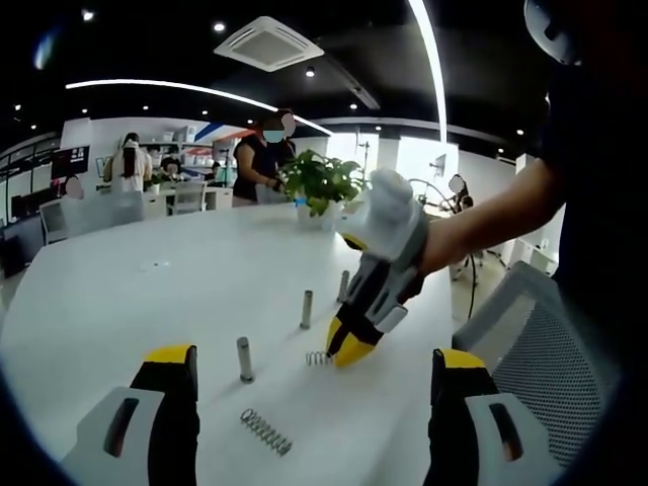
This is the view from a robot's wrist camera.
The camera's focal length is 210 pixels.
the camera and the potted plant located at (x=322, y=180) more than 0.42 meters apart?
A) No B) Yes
B) Yes
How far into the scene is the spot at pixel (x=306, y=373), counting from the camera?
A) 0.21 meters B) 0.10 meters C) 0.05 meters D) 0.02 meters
A) 0.21 meters
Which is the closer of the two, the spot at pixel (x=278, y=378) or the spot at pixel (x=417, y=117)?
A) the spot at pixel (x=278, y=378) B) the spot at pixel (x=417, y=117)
A) the spot at pixel (x=278, y=378)
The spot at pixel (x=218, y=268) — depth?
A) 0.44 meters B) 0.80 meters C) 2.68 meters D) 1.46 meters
A) 0.44 meters
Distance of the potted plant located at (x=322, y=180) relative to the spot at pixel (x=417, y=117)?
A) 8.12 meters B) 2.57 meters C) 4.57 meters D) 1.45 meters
C) 4.57 meters
